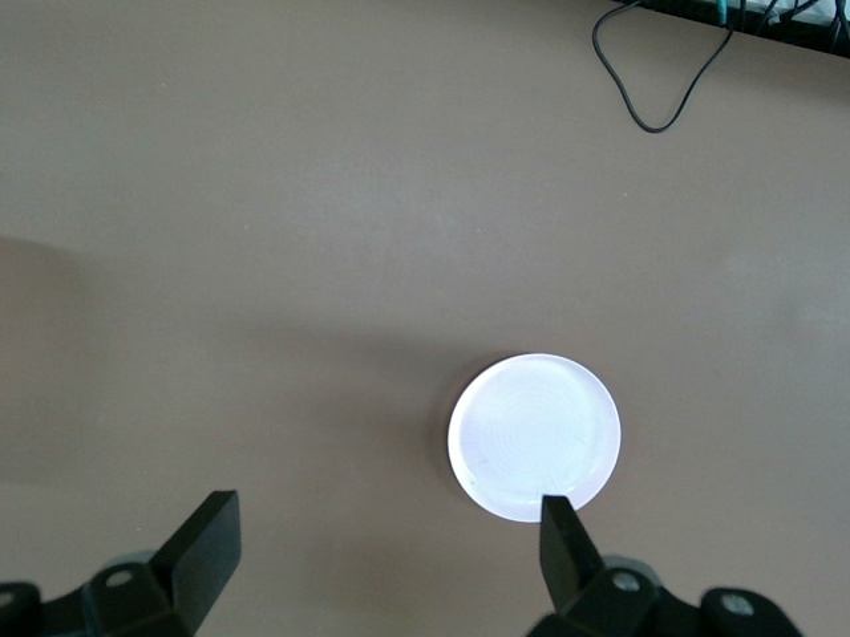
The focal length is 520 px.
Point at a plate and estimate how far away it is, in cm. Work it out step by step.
Position in the image: (535, 424)
Edge pixels: (450, 462), (616, 410)
Apparent size = √((616 - 450)² + (462 - 410)²) = 174 px
Physical size ≈ 18.7 cm
Depth = focal length · physical size / apparent size = 520 · 18.7 / 174 = 55.9 cm
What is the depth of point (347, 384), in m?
0.55
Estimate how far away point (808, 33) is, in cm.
53.4
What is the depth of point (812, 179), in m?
0.55
